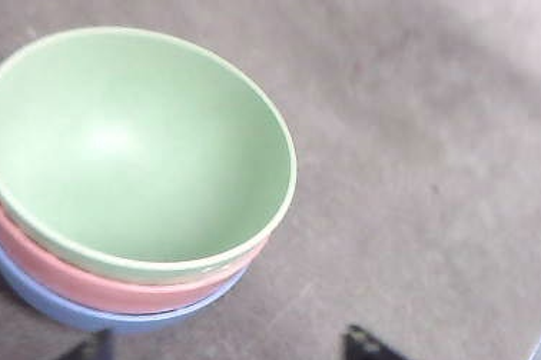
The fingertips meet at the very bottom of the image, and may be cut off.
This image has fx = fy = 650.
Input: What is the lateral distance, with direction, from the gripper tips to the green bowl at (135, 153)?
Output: 2 inches to the left.
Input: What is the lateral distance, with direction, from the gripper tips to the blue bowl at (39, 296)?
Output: 3 inches to the left.
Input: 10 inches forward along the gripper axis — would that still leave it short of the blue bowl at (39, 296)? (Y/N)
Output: N.
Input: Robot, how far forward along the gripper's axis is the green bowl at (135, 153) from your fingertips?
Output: 11 inches.
